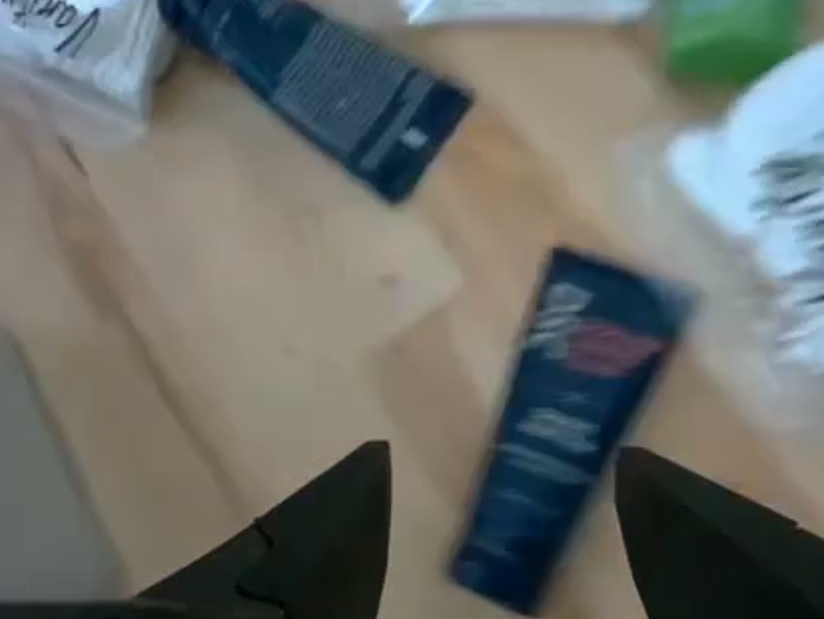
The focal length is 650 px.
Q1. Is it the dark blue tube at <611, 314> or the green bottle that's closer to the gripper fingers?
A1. The dark blue tube

